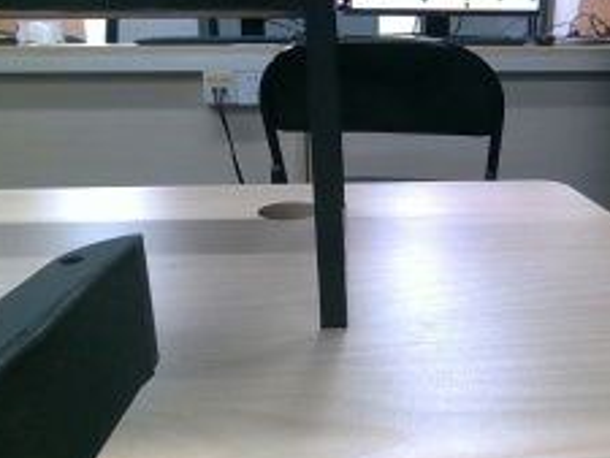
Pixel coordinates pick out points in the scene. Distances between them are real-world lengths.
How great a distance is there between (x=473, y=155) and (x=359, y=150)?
28.2 cm

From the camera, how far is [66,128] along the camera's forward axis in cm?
151.5

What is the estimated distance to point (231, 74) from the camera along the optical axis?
1463 mm

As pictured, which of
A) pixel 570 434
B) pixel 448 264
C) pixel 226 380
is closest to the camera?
pixel 570 434

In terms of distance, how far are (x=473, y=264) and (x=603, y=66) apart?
1.260 meters

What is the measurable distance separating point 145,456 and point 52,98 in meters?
1.459

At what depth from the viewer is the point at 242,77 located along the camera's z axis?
4.799ft

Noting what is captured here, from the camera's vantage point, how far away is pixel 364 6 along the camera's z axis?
1.715 m

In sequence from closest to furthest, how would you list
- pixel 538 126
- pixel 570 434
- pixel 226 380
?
pixel 570 434 → pixel 226 380 → pixel 538 126

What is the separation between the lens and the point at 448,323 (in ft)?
0.921

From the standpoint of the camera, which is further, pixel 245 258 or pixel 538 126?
pixel 538 126

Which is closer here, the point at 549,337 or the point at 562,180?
the point at 549,337

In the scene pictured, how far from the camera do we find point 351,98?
1007 millimetres

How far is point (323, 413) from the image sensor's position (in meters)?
0.218

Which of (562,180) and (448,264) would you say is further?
(562,180)

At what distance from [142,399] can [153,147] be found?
1348 mm

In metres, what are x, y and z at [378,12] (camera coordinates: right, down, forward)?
(0.219, -0.642, 1.716)

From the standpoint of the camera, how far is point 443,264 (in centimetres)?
35.1

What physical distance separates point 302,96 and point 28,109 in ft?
2.723

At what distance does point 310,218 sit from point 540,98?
115.1cm

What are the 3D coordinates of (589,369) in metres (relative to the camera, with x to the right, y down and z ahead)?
(0.119, 0.059, 0.235)

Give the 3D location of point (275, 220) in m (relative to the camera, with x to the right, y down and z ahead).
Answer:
(-0.021, -0.006, 0.443)

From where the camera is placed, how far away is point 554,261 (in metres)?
0.351
